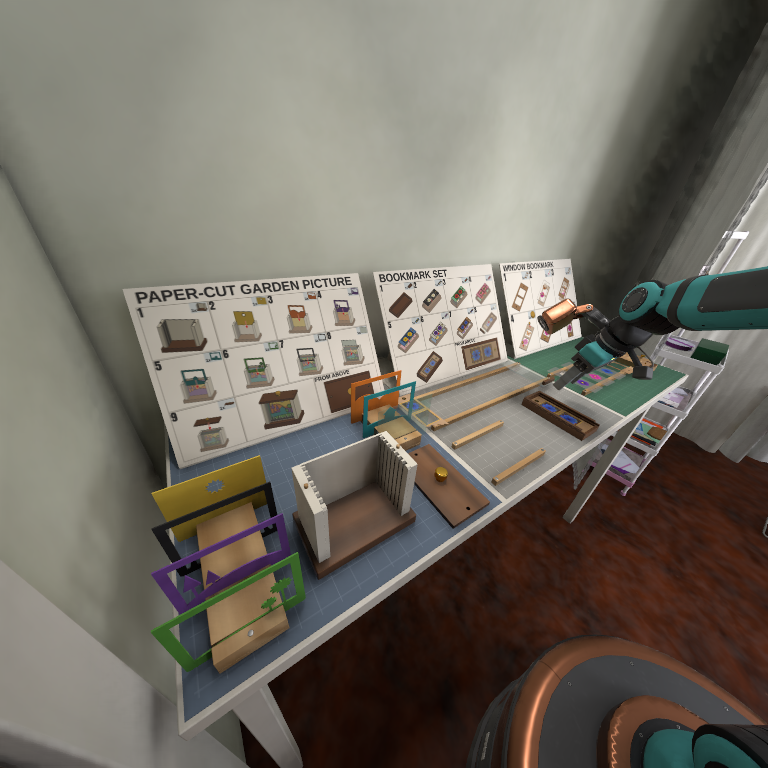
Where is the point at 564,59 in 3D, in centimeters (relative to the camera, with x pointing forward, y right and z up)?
(76.3, 47.0, 84.6)

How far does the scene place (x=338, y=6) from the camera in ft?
1.59

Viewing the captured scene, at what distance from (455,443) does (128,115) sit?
0.73 m

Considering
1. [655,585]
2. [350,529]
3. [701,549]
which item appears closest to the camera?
[350,529]

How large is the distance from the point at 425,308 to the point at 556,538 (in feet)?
3.97

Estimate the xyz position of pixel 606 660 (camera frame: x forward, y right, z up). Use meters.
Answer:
(0.600, 0.456, -0.567)

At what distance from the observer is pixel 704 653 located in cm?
97.5

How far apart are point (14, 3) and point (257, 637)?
2.487 ft

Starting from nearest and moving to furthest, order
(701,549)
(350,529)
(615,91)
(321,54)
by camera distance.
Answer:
(350,529)
(321,54)
(615,91)
(701,549)

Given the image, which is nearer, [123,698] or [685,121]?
[123,698]

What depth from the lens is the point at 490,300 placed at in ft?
2.91

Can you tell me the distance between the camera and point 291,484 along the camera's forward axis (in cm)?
48.6

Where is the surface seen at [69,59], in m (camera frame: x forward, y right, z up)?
(0.373, -0.401, 0.414)

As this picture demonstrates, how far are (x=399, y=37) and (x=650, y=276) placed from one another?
151.3 cm

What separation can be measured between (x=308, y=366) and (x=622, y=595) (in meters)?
1.44

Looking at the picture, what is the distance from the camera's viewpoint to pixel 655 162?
123.2 centimetres

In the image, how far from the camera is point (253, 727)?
0.43m

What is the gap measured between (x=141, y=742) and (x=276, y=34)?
2.874ft

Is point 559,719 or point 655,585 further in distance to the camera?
point 655,585

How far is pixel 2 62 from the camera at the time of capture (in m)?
0.35

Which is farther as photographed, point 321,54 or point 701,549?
point 701,549

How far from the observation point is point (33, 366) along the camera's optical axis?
326 millimetres

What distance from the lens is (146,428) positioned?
635 mm
